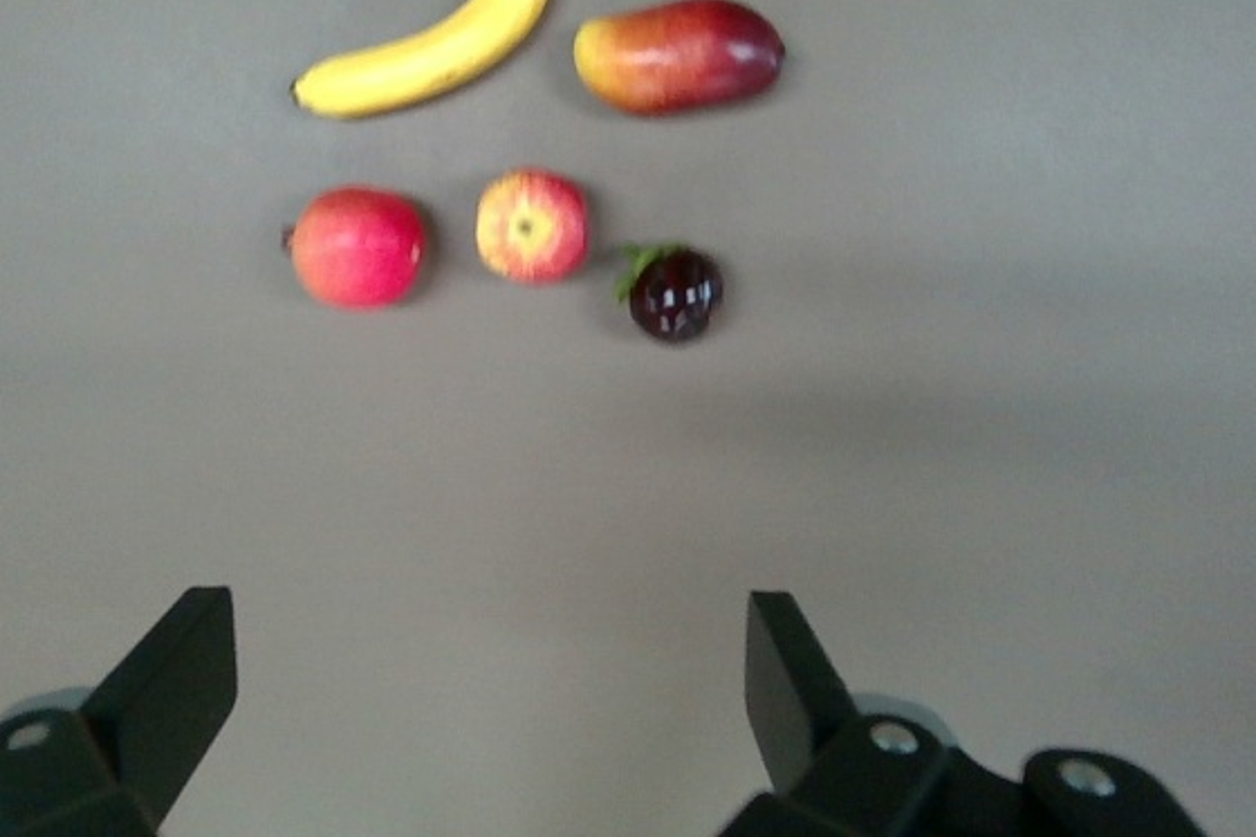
The way the banana at pixel (391, 75) must go, vertically in the frame, to land at the dark purple fruit at pixel (669, 288) is down.
Horizontal move in the image needed to bring the dark purple fruit at pixel (669, 288) to the banana at pixel (391, 75): left.
The apple at pixel (530, 232) is the target; the vertical direction the banana at pixel (391, 75) needs to travel in the image is down.
The answer for where the apple at pixel (530, 232) is vertically in the image relative to the elongated red-orange fruit at pixel (700, 50) is down.
Compared with the banana at pixel (391, 75), the elongated red-orange fruit at pixel (700, 50) sits to the right in the photo.
